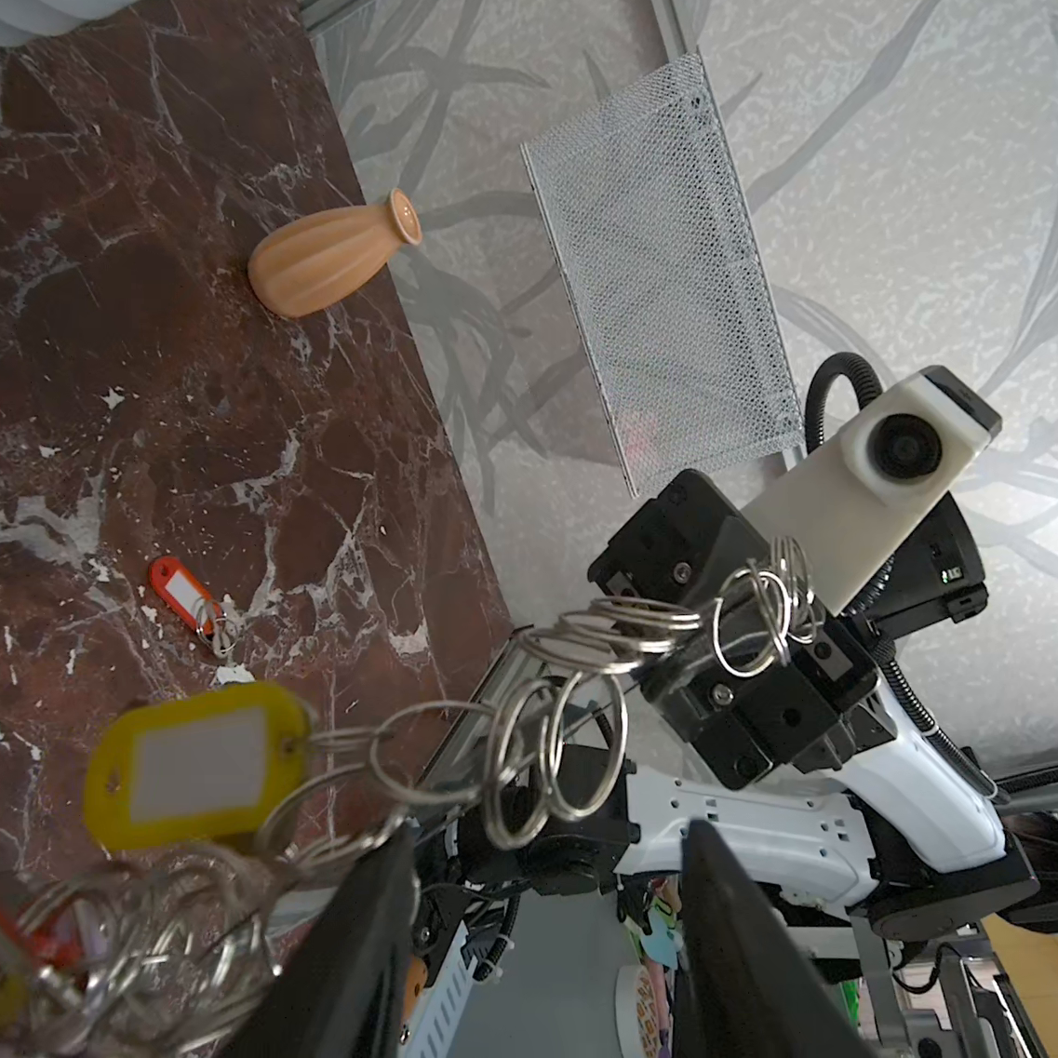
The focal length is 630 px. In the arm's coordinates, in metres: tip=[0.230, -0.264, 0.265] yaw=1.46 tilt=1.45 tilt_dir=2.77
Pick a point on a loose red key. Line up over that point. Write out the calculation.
Loose red key: at (182, 590)
Where the gripper would land: left of the image
Error right in the image: about 0.075 m
Error up in the image: about 0.187 m
Image right, in the arm's axes = (cos(yaw), sin(yaw)) = (cos(1.46), sin(1.46)) = (0.111, 0.994)
Image up, in the arm's axes = (-sin(yaw), cos(yaw)) = (-0.994, 0.111)
Move = error right * image right + error up * image up = 0.075 * (0.111, 0.994) + 0.187 * (-0.994, 0.111) = (-0.178, 0.095) m
Target = tip + move = (0.230, -0.264) + (-0.178, 0.095) = (0.052, -0.169) m
Distance to move = sqrt((-0.178)^2 + 0.095^2) = 0.202 m
Lined up to begin with (within 0.02 m)? 0.202 >= 0.02, so no
